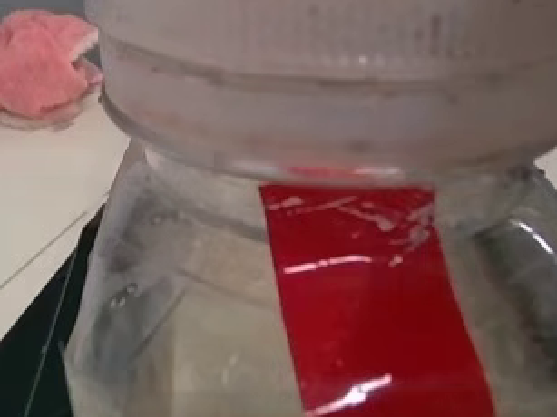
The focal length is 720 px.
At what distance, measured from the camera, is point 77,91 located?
0.593m

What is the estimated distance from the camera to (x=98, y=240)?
7.3cm

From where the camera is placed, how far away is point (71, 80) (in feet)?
1.892

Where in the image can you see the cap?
[352,2]

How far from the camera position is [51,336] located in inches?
2.73

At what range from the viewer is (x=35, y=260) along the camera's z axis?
428mm

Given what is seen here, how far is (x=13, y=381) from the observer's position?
6.7 cm

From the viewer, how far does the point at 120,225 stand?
0.230 ft
